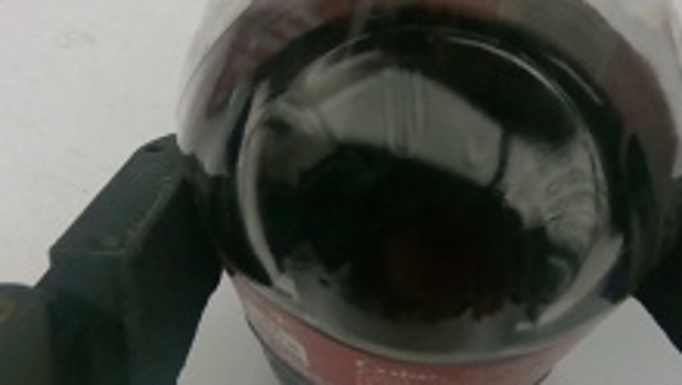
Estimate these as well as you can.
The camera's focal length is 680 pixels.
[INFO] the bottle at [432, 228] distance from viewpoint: 7 centimetres
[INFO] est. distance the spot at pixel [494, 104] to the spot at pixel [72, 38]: 19 centimetres
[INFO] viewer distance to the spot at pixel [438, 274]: 7 centimetres
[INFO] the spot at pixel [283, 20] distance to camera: 7 centimetres
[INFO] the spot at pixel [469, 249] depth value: 7 centimetres
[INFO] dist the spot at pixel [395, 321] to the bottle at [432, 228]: 1 centimetre
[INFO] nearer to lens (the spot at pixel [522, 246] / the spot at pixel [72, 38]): the spot at pixel [522, 246]
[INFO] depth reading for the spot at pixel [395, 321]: 8 centimetres
